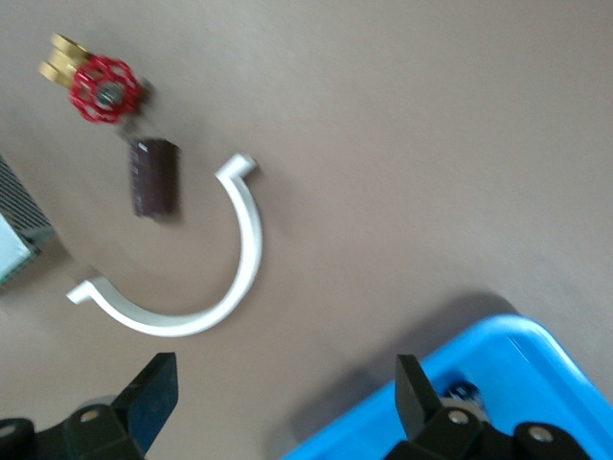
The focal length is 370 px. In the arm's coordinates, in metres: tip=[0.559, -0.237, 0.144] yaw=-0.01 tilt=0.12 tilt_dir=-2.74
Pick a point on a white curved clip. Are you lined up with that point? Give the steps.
White curved clip: pixel (231, 299)
Going straight down, the gripper lands at: (317, 283)
Offset right in the image ≈ -0.067 m
Offset up in the image ≈ -0.008 m
Image right, in the arm's axes = (cos(yaw), sin(yaw)) = (cos(-0.01), sin(-0.01)) = (1.000, -0.010)
Image up, in the arm's axes = (-sin(yaw), cos(yaw)) = (0.010, 1.000)
Move = offset right × image right + offset up × image up = -0.067 × (1.000, -0.010) + (-0.008) × (0.010, 1.000) = (-0.067, -0.007) m
Target = tip + move = (0.559, -0.237) + (-0.067, -0.007) = (0.492, -0.244) m
Length of the move = √((-0.067)² + (-0.007)²) = 0.067 m
Lined up (within 0.02 m)? 0.067 ≥ 0.02, so no
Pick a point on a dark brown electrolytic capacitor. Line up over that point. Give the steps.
Dark brown electrolytic capacitor: pixel (154, 177)
Going straight down, the gripper lands at: (317, 283)
Offset right in the image ≈ -0.125 m
Offset up in the image ≈ 0.091 m
Image right, in the arm's axes = (cos(yaw), sin(yaw)) = (cos(-0.01), sin(-0.01)) = (1.000, -0.010)
Image up, in the arm's axes = (-sin(yaw), cos(yaw)) = (0.010, 1.000)
Move = offset right × image right + offset up × image up = -0.125 × (1.000, -0.010) + 0.091 × (0.010, 1.000) = (-0.124, 0.092) m
Target = tip + move = (0.559, -0.237) + (-0.124, 0.092) = (0.435, -0.145) m
Length of the move = √((-0.124)² + 0.092²) = 0.154 m
Lined up before moving (within 0.02 m)? 0.154 ≥ 0.02, so no
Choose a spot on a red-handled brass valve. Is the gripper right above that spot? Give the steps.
Red-handled brass valve: pixel (97, 85)
Going straight down, the gripper lands at: (317, 283)
Offset right in the image ≈ -0.152 m
Offset up in the image ≈ 0.156 m
Image right, in the arm's axes = (cos(yaw), sin(yaw)) = (cos(-0.01), sin(-0.01)) = (1.000, -0.010)
Image up, in the arm's axes = (-sin(yaw), cos(yaw)) = (0.010, 1.000)
Move = offset right × image right + offset up × image up = -0.152 × (1.000, -0.010) + 0.156 × (0.010, 1.000) = (-0.150, 0.158) m
Target = tip + move = (0.559, -0.237) + (-0.150, 0.158) = (0.409, -0.079) m
Length of the move = √((-0.150)² + 0.158²) = 0.218 m
Lined up (within 0.02 m)? 0.218 ≥ 0.02, so no
